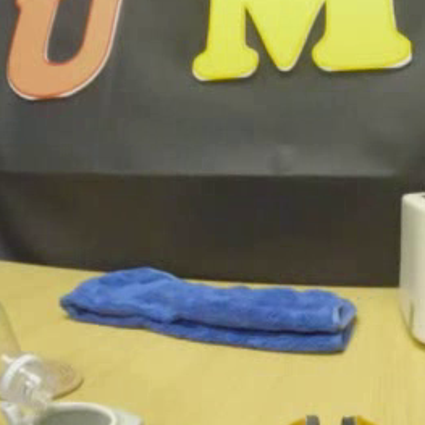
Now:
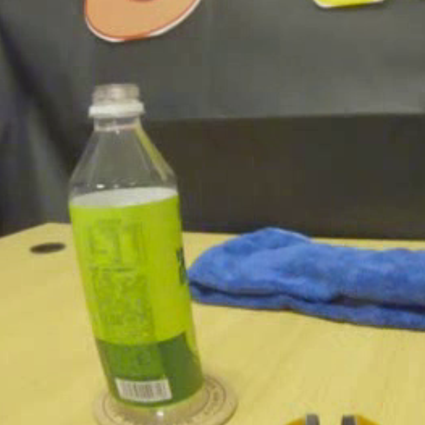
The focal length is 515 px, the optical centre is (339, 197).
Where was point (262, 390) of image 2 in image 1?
[104, 380]
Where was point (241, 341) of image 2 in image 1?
[98, 351]
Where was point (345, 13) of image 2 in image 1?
[217, 86]
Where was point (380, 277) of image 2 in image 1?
[209, 304]
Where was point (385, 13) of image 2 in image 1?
[250, 87]
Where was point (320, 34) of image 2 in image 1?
[197, 104]
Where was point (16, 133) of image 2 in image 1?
out of view
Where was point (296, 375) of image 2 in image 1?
[131, 373]
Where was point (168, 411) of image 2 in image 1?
hidden
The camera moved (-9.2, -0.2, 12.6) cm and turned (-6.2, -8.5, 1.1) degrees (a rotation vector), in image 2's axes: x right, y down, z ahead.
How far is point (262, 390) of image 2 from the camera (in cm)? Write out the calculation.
In image 1: (104, 380)
Lens distortion: too large to triangulate
Depth ~ 31.3 cm
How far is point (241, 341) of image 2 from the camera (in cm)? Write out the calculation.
In image 1: (98, 351)
Lens distortion: too large to triangulate
Depth ~ 39.1 cm
